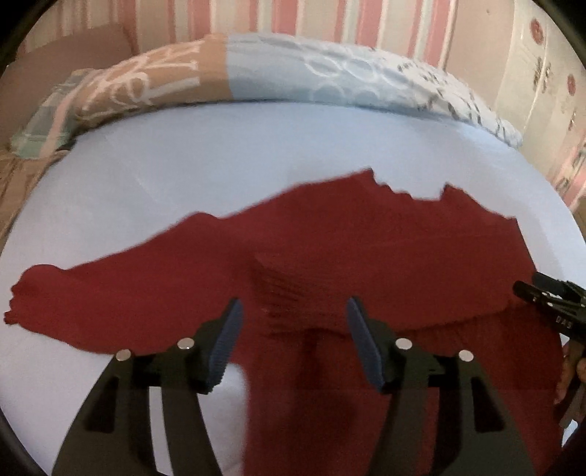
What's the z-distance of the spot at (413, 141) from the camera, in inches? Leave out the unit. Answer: 15.4
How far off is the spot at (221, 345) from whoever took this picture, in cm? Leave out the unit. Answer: 8.2
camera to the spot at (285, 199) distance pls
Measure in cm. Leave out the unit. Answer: 24.7
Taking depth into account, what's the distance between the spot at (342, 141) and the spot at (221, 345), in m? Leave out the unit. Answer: 0.366
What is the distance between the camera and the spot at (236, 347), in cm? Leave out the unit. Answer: 14.3
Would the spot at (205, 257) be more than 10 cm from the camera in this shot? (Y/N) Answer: Y
